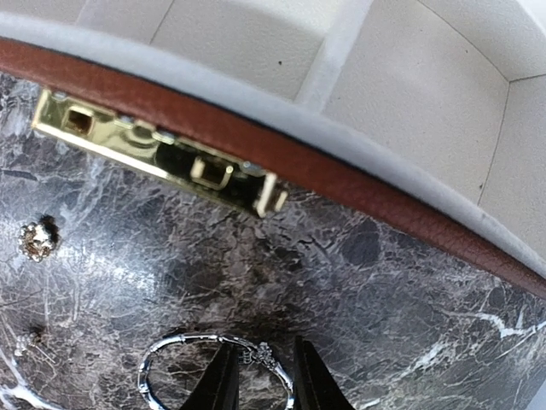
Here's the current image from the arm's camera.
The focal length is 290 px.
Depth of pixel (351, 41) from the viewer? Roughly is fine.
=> Maybe 9 cm.
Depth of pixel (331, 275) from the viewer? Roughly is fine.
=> Maybe 10 cm.
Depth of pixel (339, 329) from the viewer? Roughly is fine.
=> Maybe 10 cm.
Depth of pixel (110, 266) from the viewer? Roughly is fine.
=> Maybe 9 cm.
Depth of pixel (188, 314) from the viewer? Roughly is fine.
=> Maybe 10 cm.
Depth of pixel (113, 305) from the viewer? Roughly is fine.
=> Maybe 9 cm.
